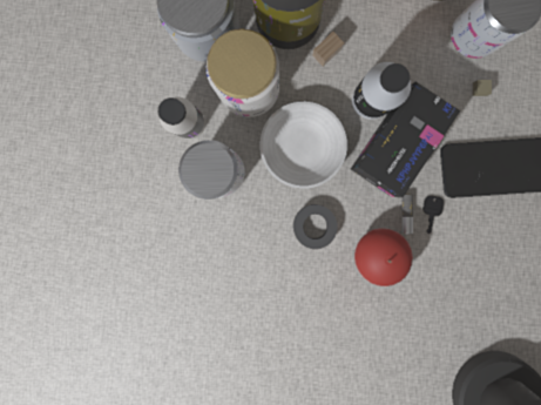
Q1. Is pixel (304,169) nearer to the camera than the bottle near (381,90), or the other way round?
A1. bottle near (381,90)

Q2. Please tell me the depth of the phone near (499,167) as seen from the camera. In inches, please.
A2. 26.8

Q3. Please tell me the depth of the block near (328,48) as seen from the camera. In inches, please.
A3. 25.8

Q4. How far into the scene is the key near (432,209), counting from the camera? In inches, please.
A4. 27.2

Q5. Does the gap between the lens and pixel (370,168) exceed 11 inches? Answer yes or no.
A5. Yes.

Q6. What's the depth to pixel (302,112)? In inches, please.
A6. 26.6

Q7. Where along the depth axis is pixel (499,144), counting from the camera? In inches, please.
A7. 26.8

